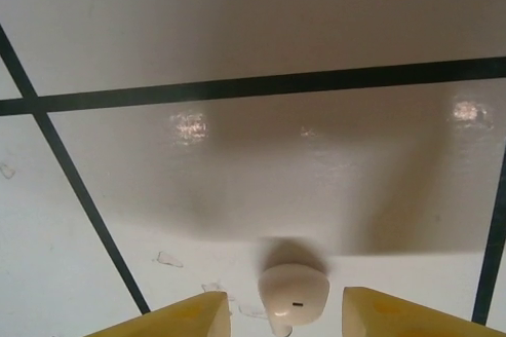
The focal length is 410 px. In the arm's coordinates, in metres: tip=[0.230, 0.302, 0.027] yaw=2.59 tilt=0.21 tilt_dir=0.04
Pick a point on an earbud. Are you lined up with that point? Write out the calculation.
Earbud: pixel (293, 290)
Where the gripper would land: (288, 293)
Gap right in the image ≈ 0.001 m
Gap up in the image ≈ 0.001 m
Image right, in the arm's axes = (cos(yaw), sin(yaw)) = (cos(2.59), sin(2.59)) = (-0.852, 0.524)
Image up, in the arm's axes = (-sin(yaw), cos(yaw)) = (-0.524, -0.852)
Move = gap right · image right + gap up · image up = 0.001 · (-0.852, 0.524) + 0.001 · (-0.524, -0.852) = (-0.001, 0.000) m
New position = tip + move = (0.230, 0.302) + (-0.001, 0.000) = (0.229, 0.302) m
Distance to move = √((-0.001)² + 0.000²) = 0.001 m
Lined up (within 0.02 m)? 0.001 < 0.02, so yes
